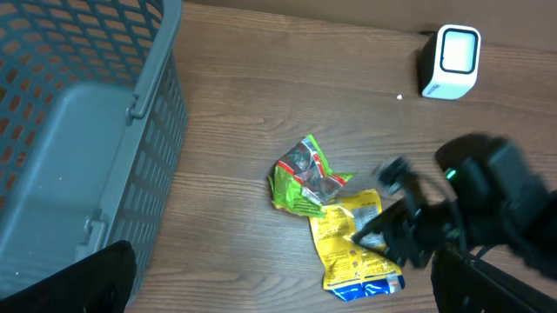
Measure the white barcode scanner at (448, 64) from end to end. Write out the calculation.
Physical span ≈ 14.0 cm
Opposite edges: (445, 98), (453, 25)
Apparent span = √((453 - 445)² + (98 - 25)²) = 73 px
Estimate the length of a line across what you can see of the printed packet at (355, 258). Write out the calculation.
Physical span ≈ 16.5 cm
Opposite edges: (338, 199), (367, 296)
Apparent span = √((367 - 338)² + (296 - 199)²) = 101 px
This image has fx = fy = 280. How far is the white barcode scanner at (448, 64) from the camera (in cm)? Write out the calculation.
Depth = focal length × physical span / apparent span = 280 × 14.0 / 73 = 53.7 cm
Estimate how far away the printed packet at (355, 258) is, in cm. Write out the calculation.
Depth = focal length × physical span / apparent span = 280 × 16.5 / 101 = 45.7 cm
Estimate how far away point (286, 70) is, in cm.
58.7
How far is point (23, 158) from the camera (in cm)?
44.2
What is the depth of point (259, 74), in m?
0.58
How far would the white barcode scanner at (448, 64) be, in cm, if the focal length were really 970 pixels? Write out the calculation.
Depth = focal length × physical span / apparent span = 970 × 14.0 / 73 = 186.0 cm
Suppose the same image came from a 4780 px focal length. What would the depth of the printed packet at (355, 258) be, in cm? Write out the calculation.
Depth = focal length × physical span / apparent span = 4780 × 16.5 / 101 = 780.9 cm
